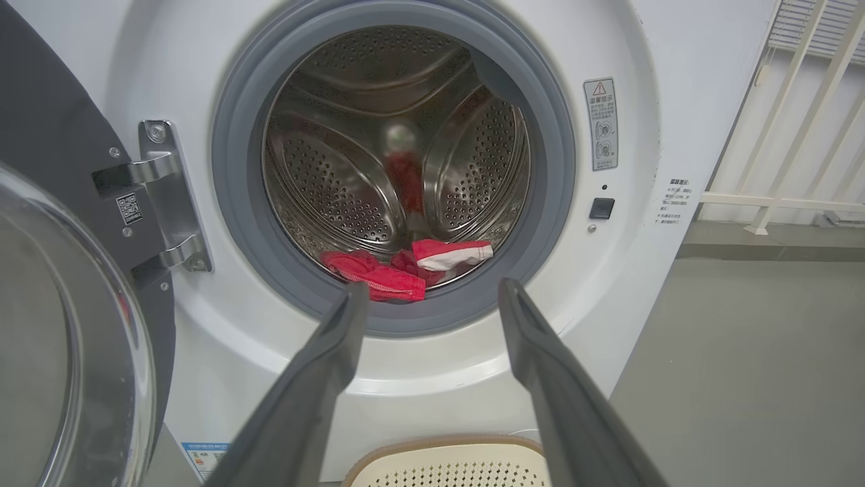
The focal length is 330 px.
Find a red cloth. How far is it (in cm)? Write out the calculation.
Location: (403, 261)
Opposite edges: (394, 255), (439, 280)
Size in pixels = √((439 - 394)² + (280 - 255)²) = 51 px
True size ≈ 7.7 cm
Distance = focal length · true size / size in pixels = 330 · 7.7 / 51 = 49.8 cm
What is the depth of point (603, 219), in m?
0.345
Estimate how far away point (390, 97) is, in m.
0.592
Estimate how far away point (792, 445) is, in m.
0.615
